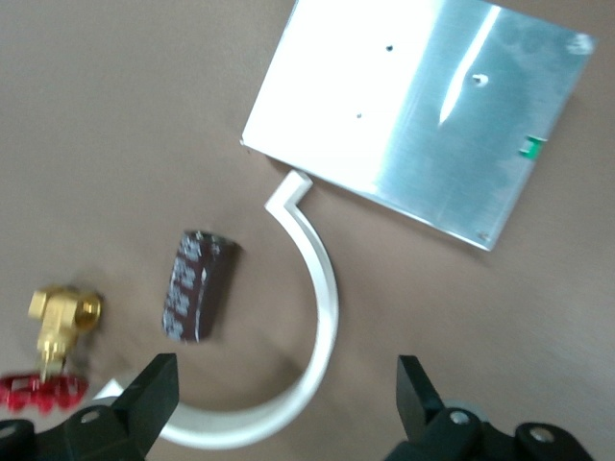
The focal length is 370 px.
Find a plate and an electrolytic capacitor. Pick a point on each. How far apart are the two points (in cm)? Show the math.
Plate: at (413, 126), depth ≈ 17.1 cm
Electrolytic capacitor: at (197, 286), depth ≈ 21.2 cm
Gap across the image ≈ 13.7 cm
Depth gap = 21.2 − 17.1 = 4.1 cm
Total distance = √(gap across the image² + depth gap²) = √(13.7² + 4.1²) = 14.3 cm
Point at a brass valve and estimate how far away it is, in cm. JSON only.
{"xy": [62, 318], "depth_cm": 23.6}
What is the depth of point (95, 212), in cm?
25.1
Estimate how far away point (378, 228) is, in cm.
21.4
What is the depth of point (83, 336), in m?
0.259
